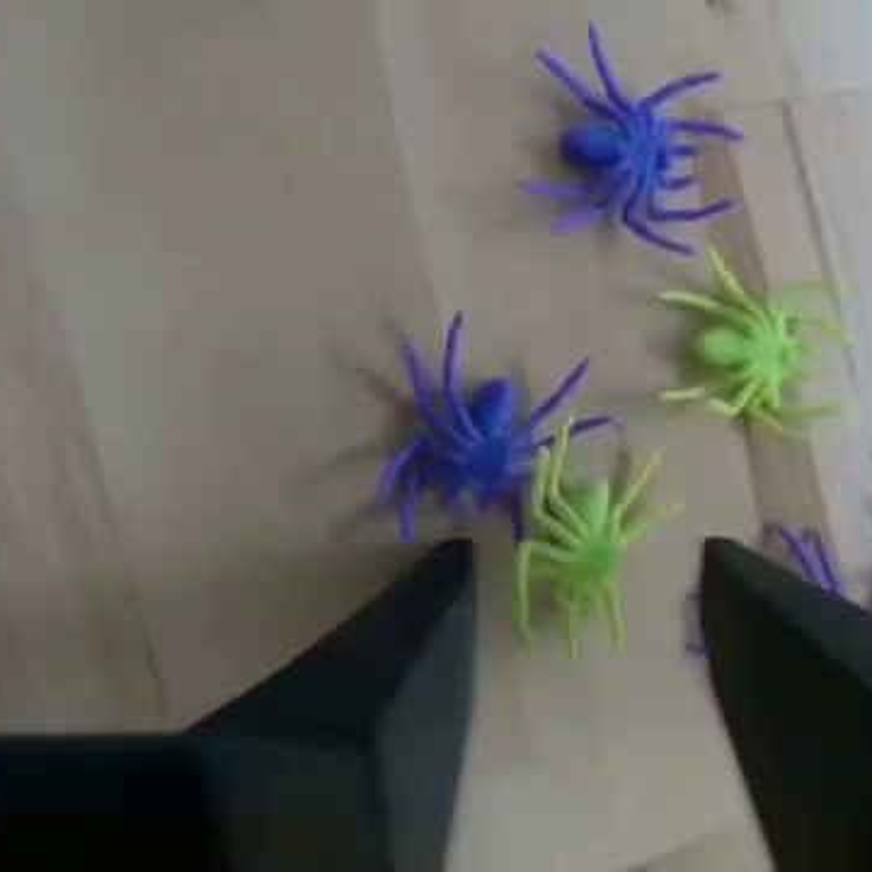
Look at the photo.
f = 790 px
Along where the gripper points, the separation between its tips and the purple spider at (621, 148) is 1.0 inches.
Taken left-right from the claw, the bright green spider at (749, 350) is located 1.0 inches right.
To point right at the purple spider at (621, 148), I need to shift 0.1 inches right and 2.1 inches up.
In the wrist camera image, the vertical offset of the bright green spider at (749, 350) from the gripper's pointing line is 1.0 inches up.
